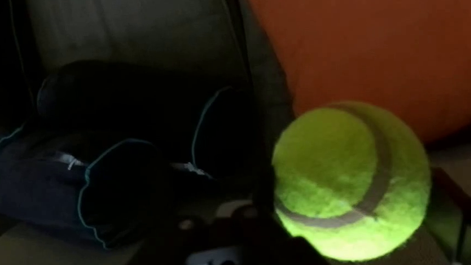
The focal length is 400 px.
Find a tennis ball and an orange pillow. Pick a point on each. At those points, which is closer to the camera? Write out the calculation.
Tennis ball: pixel (349, 157), depth: about 14.6 cm
Orange pillow: pixel (458, 35), depth: about 41.0 cm
Depths: 14.6 < 41.0
Closer: tennis ball
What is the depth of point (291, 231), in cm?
15.3
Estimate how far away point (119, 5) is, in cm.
77.8
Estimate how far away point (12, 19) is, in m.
0.818
